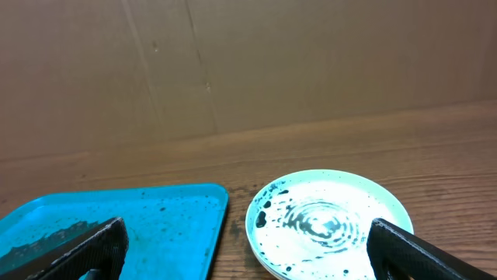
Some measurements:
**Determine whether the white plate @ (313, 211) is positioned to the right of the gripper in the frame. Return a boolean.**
True

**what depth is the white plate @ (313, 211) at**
Roughly 0.328 meters

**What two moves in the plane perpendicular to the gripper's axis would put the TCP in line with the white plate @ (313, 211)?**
Right: 0.086 meters, then down: 0.150 meters

